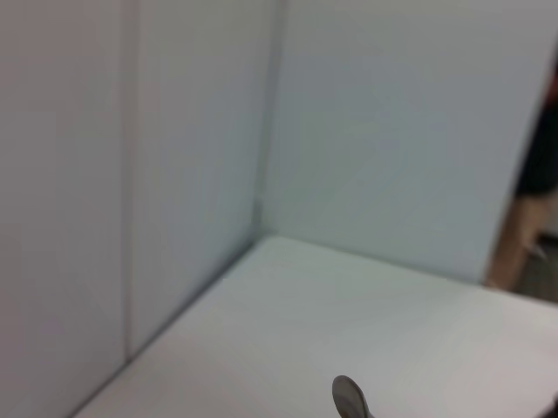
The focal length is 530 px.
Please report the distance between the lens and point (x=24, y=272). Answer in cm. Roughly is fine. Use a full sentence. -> In this image, the depth of point (x=24, y=272) is roughly 45 cm.
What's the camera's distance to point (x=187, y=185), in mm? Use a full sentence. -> Point (x=187, y=185) lies at roughly 661 mm from the camera.
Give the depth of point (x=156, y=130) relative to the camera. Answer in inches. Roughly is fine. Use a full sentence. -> Point (x=156, y=130) appears at a camera distance of 22 in.
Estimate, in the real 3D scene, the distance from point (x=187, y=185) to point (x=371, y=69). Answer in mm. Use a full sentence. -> Taking depth into account, point (x=187, y=185) and point (x=371, y=69) are 329 mm apart.
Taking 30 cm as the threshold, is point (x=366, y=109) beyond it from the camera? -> Yes.
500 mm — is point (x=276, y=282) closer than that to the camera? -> No.
